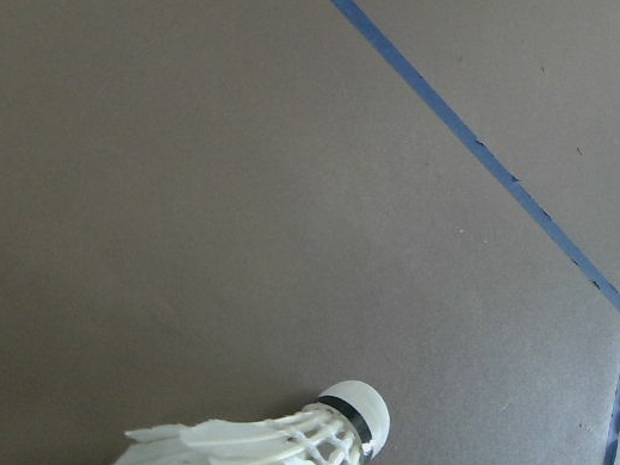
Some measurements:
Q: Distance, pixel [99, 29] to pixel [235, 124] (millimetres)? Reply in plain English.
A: I get 55 millimetres.
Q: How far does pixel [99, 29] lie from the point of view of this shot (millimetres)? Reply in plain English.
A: 185 millimetres or so.
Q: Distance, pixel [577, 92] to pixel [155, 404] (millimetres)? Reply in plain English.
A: Looks like 309 millimetres.
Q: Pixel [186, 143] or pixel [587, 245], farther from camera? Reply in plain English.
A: Pixel [587, 245] lies farther out.
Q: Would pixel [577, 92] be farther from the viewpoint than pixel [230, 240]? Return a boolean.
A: True
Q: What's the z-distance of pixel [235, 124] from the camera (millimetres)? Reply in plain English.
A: Roughly 208 millimetres from the viewpoint.
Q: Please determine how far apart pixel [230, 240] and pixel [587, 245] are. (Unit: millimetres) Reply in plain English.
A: The distance is about 233 millimetres.
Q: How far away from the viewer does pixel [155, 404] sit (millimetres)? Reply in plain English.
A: Estimated at 179 millimetres.
